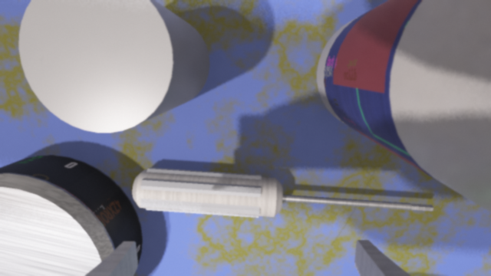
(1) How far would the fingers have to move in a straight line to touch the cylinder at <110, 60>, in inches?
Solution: Estimated at 2.6 in.
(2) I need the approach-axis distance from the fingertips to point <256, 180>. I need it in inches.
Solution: 1.8 in ahead.
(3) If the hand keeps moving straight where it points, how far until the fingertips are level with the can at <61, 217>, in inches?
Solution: Looks like 1.1 in.
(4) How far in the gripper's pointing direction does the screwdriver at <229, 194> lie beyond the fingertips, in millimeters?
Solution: 41 mm in the pointing direction.
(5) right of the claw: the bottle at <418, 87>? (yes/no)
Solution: yes
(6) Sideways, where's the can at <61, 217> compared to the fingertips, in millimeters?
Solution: Close to 73 mm to the left.
